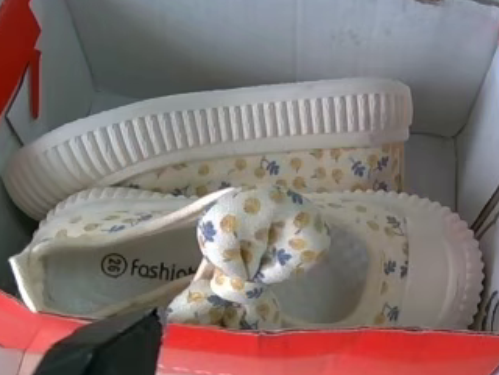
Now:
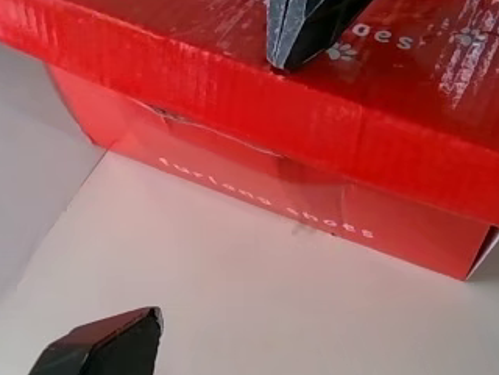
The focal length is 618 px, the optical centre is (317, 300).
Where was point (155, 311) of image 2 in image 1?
on the gripper
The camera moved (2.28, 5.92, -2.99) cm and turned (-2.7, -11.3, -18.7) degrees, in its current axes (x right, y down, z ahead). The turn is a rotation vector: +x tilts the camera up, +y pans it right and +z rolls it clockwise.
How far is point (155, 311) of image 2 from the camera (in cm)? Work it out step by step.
Match in image 1: it moves with the camera, so can't triangulate
Estimated depth ≈ 10.4 cm
